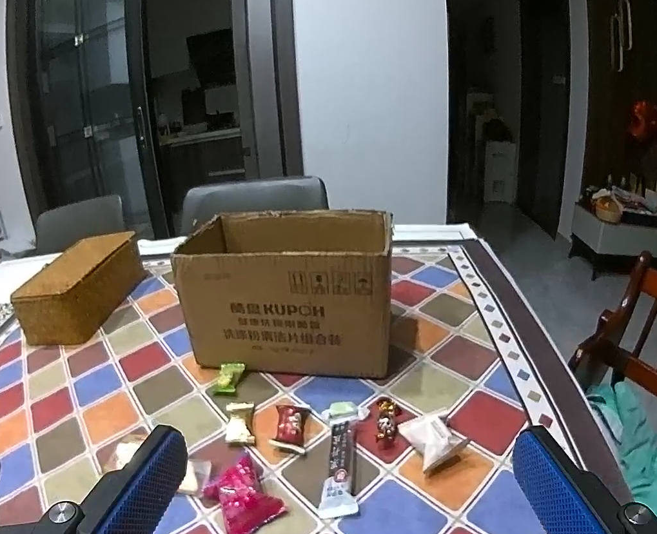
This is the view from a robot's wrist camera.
the depth at the spot at <248, 421> (m)? -> around 0.372m
the depth at the spot at <305, 135> (m)? -> around 1.544m
the depth at the spot at <227, 437> (m)? -> around 0.353m
the depth at the spot at <93, 120> (m)? -> around 1.657m
the depth at the spot at <427, 459> (m)? -> around 0.300m
